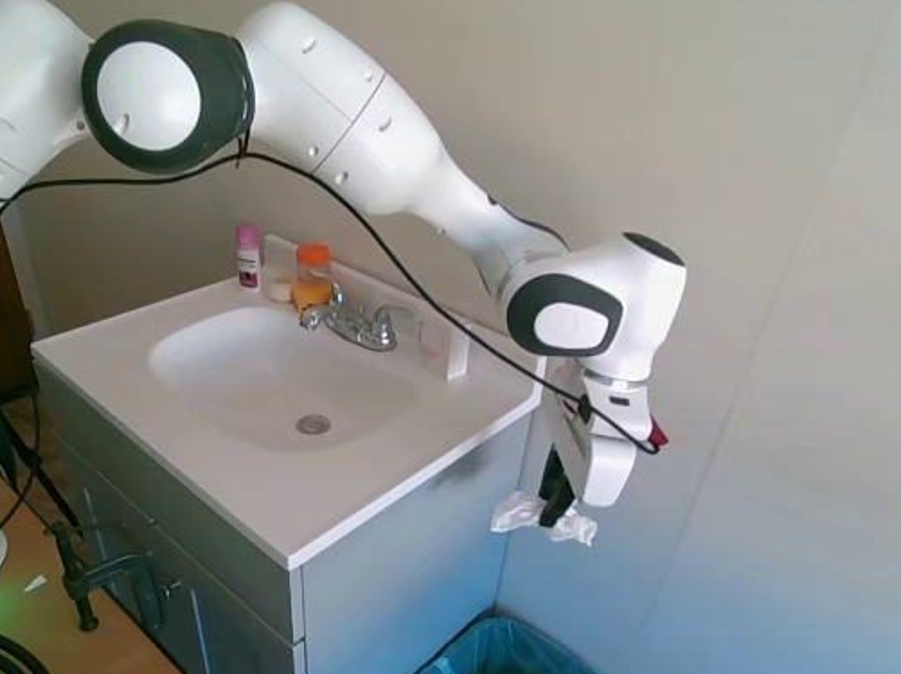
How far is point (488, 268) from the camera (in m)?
0.739
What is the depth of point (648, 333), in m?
0.677
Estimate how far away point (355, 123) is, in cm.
54.9
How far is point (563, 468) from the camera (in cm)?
79.1
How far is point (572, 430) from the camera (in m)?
0.764
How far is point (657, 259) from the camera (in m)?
0.646
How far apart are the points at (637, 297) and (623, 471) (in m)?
0.171
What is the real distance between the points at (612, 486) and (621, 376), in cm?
11.0
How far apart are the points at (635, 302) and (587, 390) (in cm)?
9.8
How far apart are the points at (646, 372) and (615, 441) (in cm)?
8.0
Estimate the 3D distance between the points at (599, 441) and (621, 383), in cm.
6.5
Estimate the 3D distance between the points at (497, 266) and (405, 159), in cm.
19.0
